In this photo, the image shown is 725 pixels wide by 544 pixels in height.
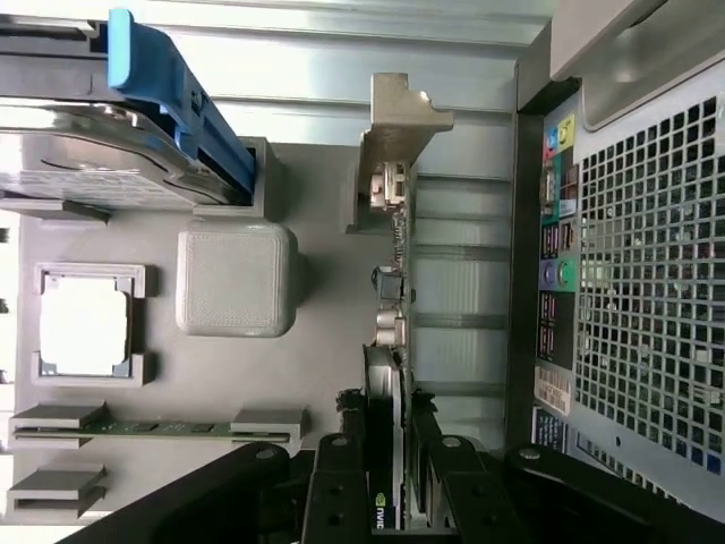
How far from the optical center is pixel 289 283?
0.374 feet

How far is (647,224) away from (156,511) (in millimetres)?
172

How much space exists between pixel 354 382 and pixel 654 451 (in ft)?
0.473

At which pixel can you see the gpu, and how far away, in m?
(392,285), 0.154 m

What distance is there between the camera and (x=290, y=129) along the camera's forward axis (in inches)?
10.02

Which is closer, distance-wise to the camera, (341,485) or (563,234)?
(341,485)

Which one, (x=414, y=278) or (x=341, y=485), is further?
(x=414, y=278)

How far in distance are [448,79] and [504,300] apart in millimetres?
131

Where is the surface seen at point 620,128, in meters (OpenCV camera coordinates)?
(0.104, -0.060, 0.177)

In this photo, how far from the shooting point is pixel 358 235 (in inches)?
9.85

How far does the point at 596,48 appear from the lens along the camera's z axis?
0.587 ft

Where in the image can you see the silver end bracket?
(397, 130)

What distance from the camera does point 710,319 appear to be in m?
0.131

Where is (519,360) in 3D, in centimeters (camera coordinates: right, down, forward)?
(8.6, 4.6, 24.2)

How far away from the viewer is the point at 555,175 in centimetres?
22.7

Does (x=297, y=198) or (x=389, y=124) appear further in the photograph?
(x=297, y=198)

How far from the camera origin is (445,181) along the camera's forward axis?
10.08 inches

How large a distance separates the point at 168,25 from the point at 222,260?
0.709 ft

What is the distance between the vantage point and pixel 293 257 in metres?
0.119
